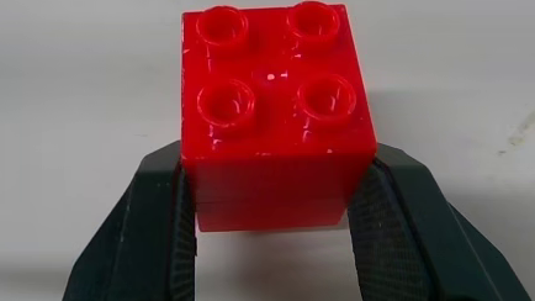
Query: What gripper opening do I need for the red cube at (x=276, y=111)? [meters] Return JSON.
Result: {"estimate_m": 0.030}
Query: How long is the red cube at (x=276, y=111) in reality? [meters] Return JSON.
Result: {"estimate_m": 0.043}
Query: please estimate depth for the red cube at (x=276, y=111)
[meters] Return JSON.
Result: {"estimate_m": 0.079}
